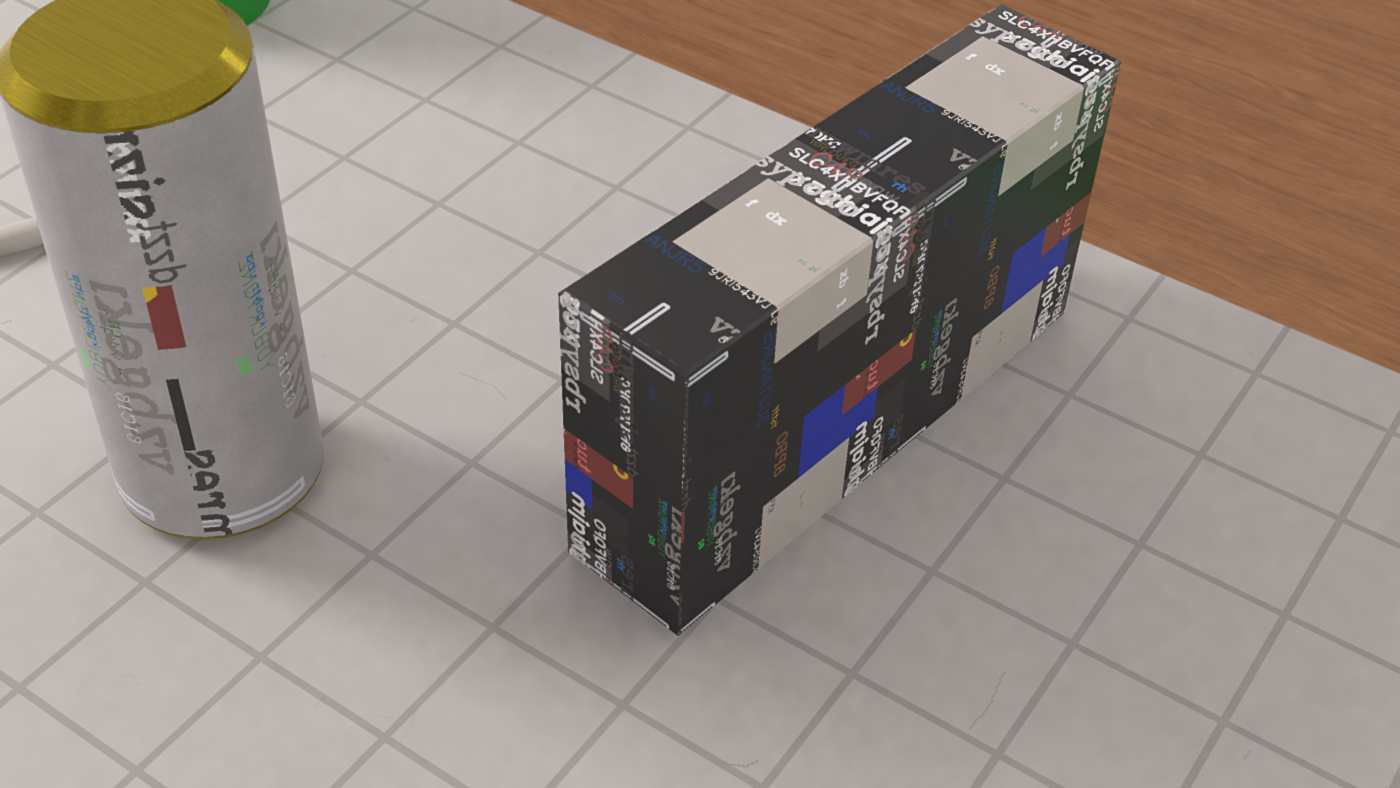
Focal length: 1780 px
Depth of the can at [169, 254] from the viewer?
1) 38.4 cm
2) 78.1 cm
1
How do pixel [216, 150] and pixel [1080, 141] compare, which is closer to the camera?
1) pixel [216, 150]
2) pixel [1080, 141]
1
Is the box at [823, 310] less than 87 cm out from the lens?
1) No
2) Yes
2
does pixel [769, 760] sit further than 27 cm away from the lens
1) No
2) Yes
2
